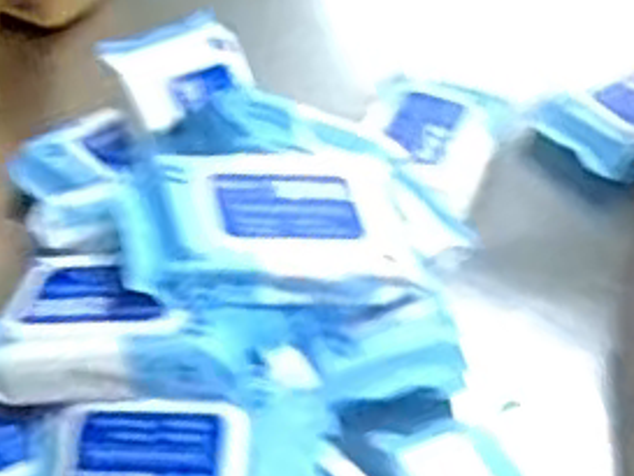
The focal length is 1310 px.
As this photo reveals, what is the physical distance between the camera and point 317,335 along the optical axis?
855 millimetres

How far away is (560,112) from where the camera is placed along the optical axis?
117.3 centimetres

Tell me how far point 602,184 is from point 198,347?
49.5 centimetres

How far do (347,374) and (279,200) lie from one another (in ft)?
0.404

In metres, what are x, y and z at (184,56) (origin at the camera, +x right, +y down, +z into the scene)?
(-0.102, -0.141, 1.024)

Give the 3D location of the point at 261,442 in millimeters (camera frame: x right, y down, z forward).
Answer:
(-31, 116, 747)

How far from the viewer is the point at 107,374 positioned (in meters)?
0.762

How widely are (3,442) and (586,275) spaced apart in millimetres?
556

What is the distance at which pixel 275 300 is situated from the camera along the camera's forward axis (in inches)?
30.75

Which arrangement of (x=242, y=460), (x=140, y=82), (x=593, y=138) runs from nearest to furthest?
(x=242, y=460) < (x=140, y=82) < (x=593, y=138)

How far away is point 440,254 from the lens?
88.9cm

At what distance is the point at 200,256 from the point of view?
0.766m

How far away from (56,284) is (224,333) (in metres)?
0.120

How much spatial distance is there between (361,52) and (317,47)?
95mm

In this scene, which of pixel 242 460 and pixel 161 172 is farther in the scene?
pixel 161 172

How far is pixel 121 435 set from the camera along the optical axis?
763 millimetres

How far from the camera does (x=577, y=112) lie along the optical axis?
3.828ft

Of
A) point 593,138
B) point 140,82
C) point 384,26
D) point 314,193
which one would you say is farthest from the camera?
point 384,26

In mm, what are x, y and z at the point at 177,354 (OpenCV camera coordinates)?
(-80, 67, 756)

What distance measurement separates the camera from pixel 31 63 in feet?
4.064

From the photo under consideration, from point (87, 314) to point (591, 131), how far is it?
0.529 meters

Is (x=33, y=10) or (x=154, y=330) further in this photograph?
(x=33, y=10)
